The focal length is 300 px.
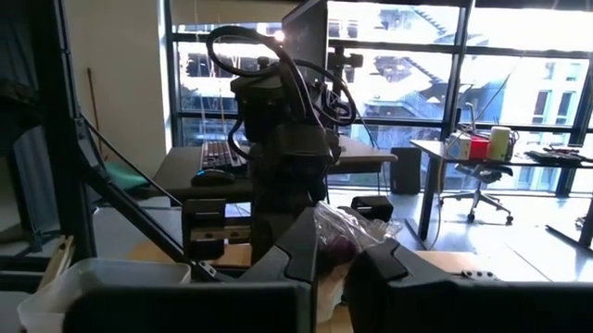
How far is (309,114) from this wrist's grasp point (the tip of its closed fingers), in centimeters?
17.3

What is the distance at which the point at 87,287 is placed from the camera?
0.48 metres

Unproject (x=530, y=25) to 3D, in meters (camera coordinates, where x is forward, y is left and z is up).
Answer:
(3.141, -2.400, 1.485)

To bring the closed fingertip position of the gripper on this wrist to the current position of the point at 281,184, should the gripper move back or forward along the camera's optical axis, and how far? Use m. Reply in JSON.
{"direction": "forward", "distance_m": 0.158}

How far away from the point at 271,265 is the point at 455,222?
318.3 centimetres

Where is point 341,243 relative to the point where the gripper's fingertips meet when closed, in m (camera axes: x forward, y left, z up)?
(-0.021, -0.001, -0.004)

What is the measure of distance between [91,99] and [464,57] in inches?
157.02

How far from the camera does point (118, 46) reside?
299.7 centimetres

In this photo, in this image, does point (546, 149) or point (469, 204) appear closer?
point (546, 149)

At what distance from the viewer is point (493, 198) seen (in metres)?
3.27

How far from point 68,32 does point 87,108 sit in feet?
11.02

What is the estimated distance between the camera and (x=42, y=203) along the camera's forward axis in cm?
234.5

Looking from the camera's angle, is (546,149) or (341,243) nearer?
(341,243)

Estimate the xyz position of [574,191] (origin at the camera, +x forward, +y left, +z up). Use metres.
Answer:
(3.444, -3.146, -0.293)

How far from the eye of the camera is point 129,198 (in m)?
0.48

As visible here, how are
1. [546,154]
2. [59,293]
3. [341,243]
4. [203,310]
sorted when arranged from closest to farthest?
[203,310] → [341,243] → [59,293] → [546,154]

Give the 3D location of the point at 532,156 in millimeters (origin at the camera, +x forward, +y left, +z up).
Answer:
(2064, -1590, 62)

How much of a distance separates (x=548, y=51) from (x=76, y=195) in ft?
13.96

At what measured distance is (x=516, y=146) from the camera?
2.22 metres

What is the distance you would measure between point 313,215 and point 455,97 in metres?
3.70

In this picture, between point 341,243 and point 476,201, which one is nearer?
point 341,243

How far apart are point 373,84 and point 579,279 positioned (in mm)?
2399

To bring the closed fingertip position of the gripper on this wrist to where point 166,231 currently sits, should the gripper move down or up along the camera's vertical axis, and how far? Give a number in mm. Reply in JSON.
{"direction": "down", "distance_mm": 90}

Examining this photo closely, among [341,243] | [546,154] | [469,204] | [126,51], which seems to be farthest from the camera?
[469,204]

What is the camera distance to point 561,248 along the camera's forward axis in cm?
243.1

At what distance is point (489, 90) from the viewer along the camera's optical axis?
3.30 metres

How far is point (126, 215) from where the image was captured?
472 mm
